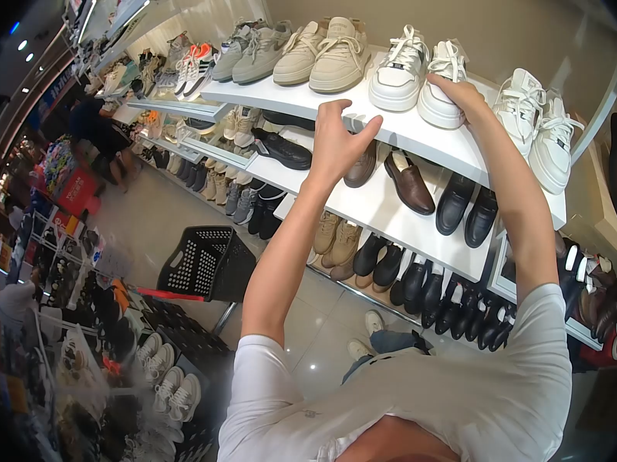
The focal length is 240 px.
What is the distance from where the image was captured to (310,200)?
1.026 ft

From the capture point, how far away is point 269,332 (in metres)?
0.31

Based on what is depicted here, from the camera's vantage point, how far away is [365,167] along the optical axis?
29.76 inches

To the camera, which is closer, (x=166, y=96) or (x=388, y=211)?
(x=388, y=211)

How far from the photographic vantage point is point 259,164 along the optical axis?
936 mm

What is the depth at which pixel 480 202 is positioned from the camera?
601 millimetres

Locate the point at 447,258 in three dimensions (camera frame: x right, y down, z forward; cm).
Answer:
(42.3, 8.7, 63.3)

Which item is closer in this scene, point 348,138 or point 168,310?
point 348,138

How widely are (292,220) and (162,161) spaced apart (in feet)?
7.04

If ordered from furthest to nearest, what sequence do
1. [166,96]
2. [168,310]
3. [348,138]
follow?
[168,310] > [166,96] > [348,138]

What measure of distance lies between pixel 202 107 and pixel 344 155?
0.75m

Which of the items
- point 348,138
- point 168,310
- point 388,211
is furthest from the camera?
point 168,310

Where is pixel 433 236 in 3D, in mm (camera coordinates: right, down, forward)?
(390, 17, 675)

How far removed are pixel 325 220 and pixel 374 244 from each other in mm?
244

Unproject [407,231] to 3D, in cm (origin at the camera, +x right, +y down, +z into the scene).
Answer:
(30.6, 0.1, 69.7)

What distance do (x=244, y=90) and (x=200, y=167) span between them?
131.4 centimetres

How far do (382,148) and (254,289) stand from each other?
741mm

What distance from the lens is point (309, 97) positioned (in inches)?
17.85

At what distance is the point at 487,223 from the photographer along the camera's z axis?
0.59 meters

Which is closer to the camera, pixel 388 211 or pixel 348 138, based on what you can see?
pixel 348 138

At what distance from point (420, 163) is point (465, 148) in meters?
0.41

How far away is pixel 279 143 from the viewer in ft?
2.75

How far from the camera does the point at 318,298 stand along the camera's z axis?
1585mm
